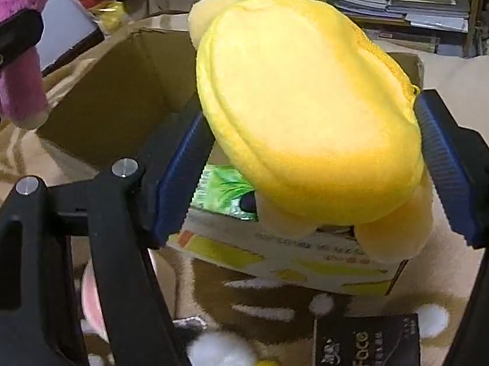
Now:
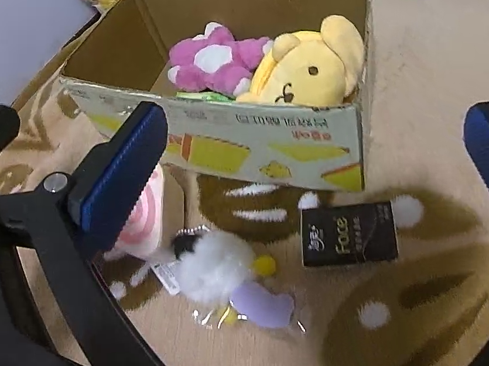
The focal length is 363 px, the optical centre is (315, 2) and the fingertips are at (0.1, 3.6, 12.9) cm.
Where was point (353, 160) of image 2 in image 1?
[385, 278]
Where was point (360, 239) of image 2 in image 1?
[381, 354]
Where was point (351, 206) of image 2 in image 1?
[373, 318]
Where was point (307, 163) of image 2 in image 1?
[328, 274]
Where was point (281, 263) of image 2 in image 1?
out of view
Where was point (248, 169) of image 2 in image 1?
[255, 267]
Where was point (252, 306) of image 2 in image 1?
out of view
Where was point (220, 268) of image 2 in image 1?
out of view
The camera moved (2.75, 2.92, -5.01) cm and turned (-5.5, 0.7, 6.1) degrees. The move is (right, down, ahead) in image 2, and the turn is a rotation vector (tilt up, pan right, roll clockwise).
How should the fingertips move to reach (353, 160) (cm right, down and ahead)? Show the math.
In image 1: (385, 278)
Lens distortion: too large to triangulate
Depth by eye ≈ 21.9 cm
Right of the camera ≈ 2.5 cm
Down from the camera ≈ 10.3 cm
From the fingertips = (right, down, depth) - fingertips = (2.5, 10.3, 21.9) - (0.1, 3.6, 12.9) = (2.4, 6.7, 9.0) cm
Between the fingers? no
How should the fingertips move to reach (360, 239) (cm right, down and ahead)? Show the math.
In image 1: (381, 354)
Lens distortion: too large to triangulate
Depth by eye ≈ 19.9 cm
Right of the camera ≈ 2.9 cm
Down from the camera ≈ 15.5 cm
From the fingertips = (right, down, depth) - fingertips = (2.9, 15.5, 19.9) - (0.1, 3.6, 12.9) = (2.8, 11.9, 7.0) cm
Between the fingers? no
